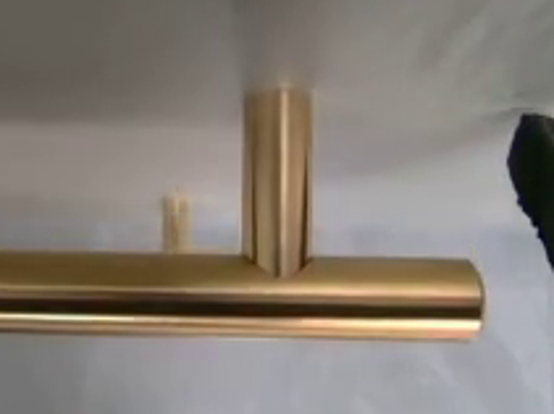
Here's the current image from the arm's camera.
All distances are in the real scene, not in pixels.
d(the point at 216,407, the point at 515,365)	184 mm
the point at 515,365 distance from lens	559 mm
camera depth of the point at 98,373	514 mm
direct distance the point at 98,373–the point at 400,360	183 mm
camera range to the point at 400,360	547 mm
